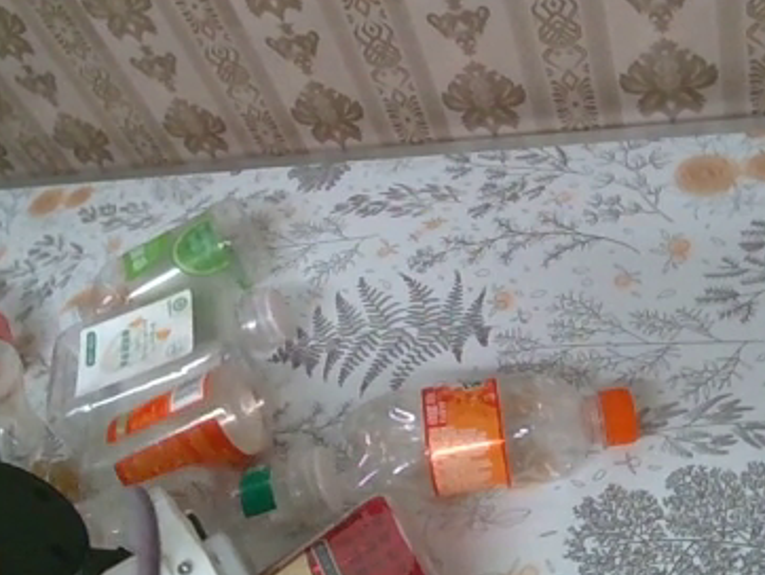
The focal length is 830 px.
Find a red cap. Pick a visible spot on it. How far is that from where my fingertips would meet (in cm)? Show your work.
Where the fingertips would meet: pixel (403, 557), depth: about 9.3 cm
Red cap: pixel (613, 402), depth: about 43.7 cm
Forward = object depth - fingertip depth = 43.7 - 9.3 = 34.4 cm
Right of the fingertips: about 11.6 cm
Down from the fingertips: about 4.9 cm
Total distance = sqrt(forward^2 + right^2 + down^2) = sqrt(34.4^2 + 11.6^2 + 4.9^2) = 36.6 cm
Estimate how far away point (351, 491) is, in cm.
46.1
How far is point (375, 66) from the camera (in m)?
0.666
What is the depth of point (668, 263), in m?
0.525
